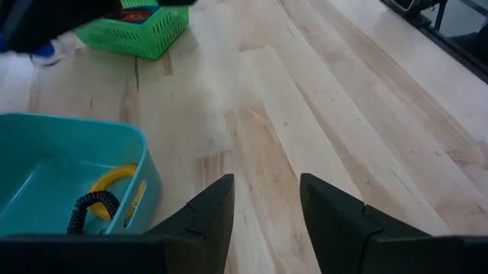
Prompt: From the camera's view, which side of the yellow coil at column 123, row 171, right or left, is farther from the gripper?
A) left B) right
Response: A

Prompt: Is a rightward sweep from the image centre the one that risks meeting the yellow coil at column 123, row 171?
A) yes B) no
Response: B

